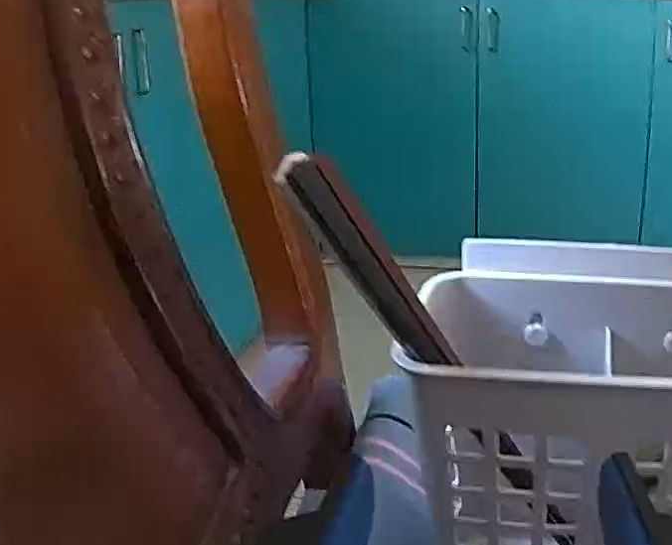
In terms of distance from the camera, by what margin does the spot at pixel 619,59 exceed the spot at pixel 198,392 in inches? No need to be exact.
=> 40 inches
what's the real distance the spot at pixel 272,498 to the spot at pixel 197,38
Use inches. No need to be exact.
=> 8 inches
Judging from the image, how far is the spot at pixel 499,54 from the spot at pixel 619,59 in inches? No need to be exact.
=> 11 inches
